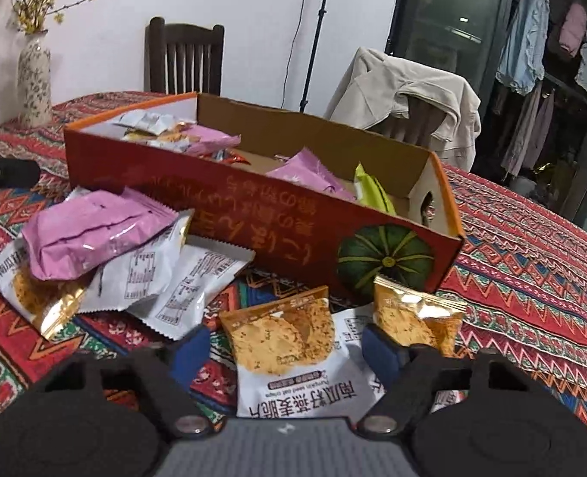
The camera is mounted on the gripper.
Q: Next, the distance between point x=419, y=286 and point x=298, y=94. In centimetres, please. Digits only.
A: 178.0
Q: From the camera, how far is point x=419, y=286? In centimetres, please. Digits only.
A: 18.5
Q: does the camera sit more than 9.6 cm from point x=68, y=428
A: Nope
